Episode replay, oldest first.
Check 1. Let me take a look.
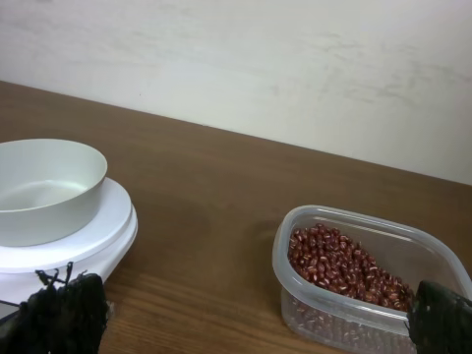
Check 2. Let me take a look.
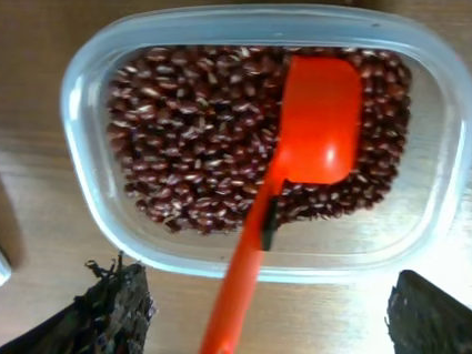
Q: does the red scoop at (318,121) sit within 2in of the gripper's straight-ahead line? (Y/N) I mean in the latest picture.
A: Y
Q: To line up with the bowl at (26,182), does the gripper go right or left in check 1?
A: left
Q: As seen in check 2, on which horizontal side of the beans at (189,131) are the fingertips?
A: right
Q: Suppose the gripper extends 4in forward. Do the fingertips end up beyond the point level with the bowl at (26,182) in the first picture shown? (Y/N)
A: N
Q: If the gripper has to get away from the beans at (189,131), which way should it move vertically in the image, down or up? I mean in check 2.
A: down
